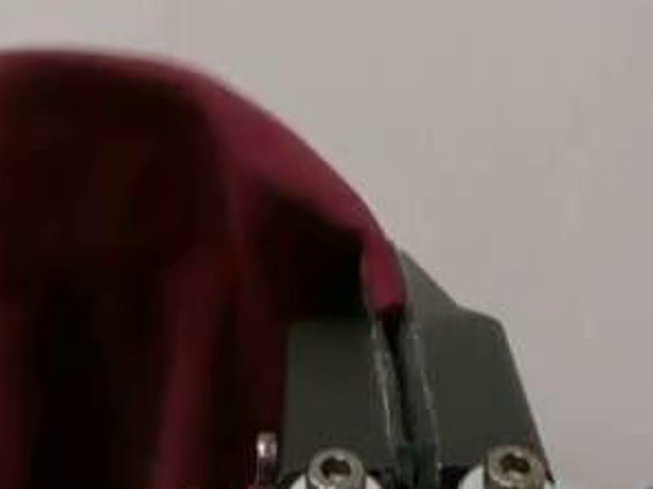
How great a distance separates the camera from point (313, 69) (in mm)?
612

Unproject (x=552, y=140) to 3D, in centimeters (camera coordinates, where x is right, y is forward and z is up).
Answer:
(16.9, 54.7, 5.8)

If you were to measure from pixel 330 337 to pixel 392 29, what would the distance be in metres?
0.48

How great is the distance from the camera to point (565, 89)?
0.54 m

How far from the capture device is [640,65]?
51.4 centimetres

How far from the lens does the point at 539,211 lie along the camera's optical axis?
1.838 ft

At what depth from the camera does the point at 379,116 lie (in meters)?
0.60

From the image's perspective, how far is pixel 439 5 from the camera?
0.56 m

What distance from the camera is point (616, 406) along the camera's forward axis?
22.16 inches

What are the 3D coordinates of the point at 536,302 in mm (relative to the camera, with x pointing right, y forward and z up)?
(167, 574, -35)

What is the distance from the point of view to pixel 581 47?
0.53m

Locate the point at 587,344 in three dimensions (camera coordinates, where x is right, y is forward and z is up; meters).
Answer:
(0.204, 0.564, -0.059)

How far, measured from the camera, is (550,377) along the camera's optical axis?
0.58 meters
